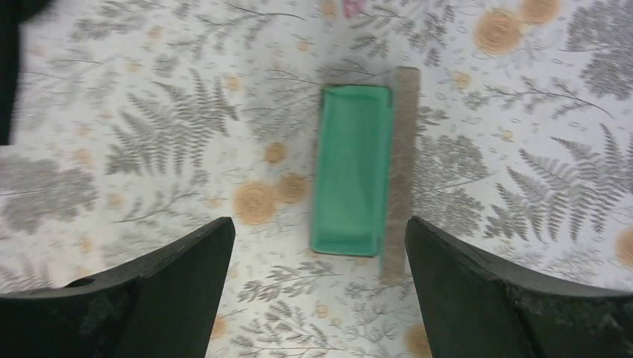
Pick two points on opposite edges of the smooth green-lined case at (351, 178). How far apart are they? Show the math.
Actual size ≈ 15.9 cm
Edge pixels: (345, 254), (359, 85)
Size in the image = √((359 − 345)² + (254 − 85)²) = 170 px
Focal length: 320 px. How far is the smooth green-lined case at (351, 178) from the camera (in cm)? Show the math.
Distance = focal length × actual size / size in the image = 320 × 15.9 / 170 = 29.9 cm
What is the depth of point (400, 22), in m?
0.30
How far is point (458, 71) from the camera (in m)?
0.30
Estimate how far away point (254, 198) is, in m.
0.33
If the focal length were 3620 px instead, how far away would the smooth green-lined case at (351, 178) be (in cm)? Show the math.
Distance = focal length × actual size / size in the image = 3620 × 15.9 / 170 = 338.6 cm
